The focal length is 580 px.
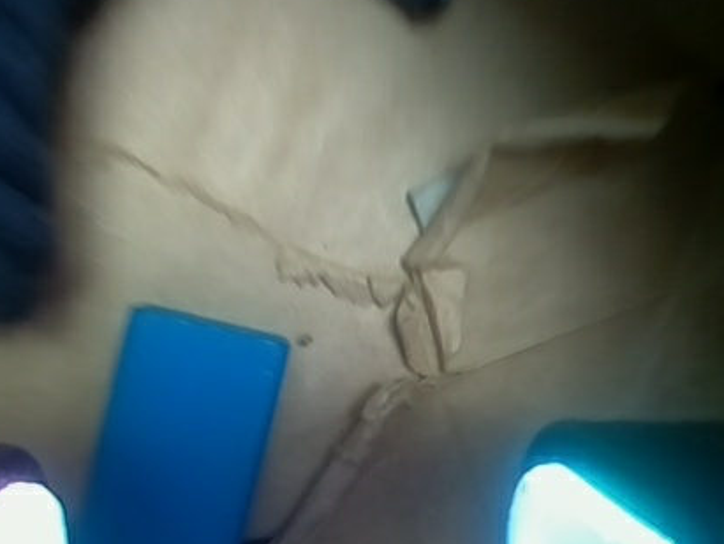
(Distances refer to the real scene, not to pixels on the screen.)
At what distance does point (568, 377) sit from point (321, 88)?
2.80 inches

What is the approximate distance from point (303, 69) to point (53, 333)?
68mm

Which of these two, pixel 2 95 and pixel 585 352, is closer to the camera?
pixel 2 95

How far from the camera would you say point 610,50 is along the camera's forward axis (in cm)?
11.5

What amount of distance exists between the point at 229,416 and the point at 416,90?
7.0cm

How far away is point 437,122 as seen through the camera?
115mm

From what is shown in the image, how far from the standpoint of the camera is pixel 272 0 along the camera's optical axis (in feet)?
0.36

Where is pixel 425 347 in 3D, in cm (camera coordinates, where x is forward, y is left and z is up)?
(11.1, -1.2, -1.4)

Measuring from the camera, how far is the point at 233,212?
0.11m

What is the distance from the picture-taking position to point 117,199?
10.3 centimetres

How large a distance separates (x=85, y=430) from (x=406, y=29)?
97 millimetres

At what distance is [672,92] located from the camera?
116 millimetres

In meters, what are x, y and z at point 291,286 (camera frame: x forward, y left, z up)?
(0.110, 0.013, -0.003)

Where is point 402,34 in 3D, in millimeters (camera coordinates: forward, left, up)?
(113, -8, 46)

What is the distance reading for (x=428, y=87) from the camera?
11.4 centimetres

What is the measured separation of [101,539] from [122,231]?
0.06 meters

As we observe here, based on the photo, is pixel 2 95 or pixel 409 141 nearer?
pixel 2 95

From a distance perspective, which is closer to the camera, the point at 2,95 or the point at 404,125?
the point at 2,95

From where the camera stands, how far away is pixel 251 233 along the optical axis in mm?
109

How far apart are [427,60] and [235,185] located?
0.04m

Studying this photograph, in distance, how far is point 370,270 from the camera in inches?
4.44
